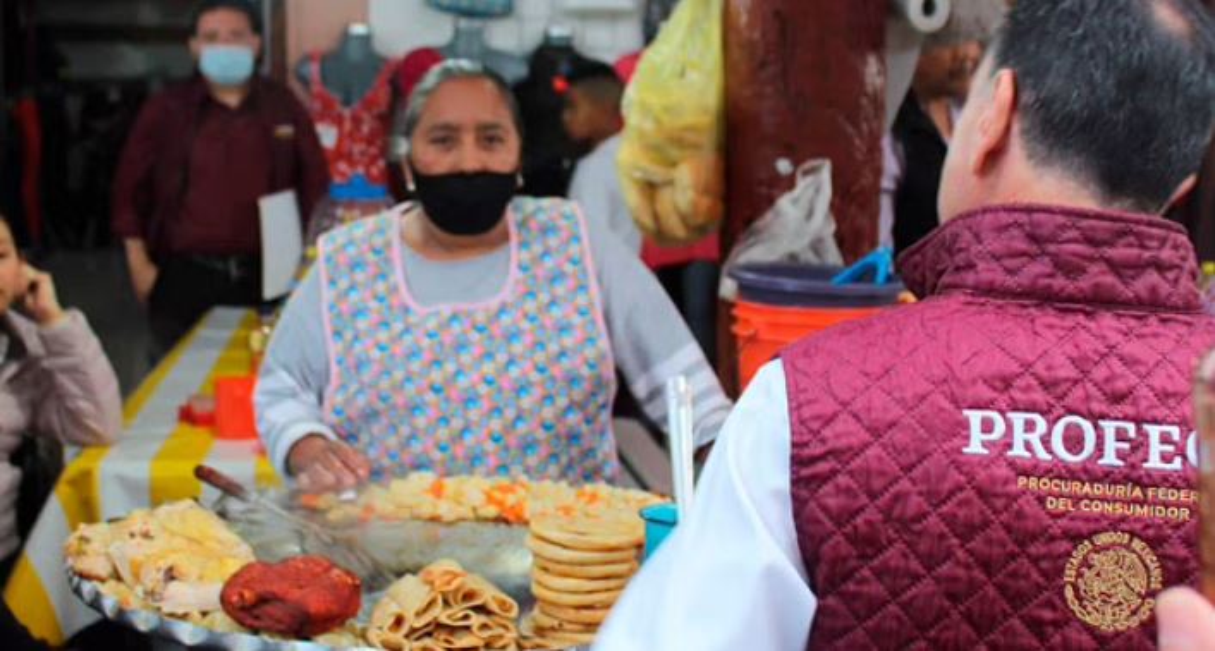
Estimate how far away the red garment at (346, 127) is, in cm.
422.3
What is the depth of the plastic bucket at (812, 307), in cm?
303.5
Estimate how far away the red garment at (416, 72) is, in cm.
373.8
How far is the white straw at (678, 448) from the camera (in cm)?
201.0
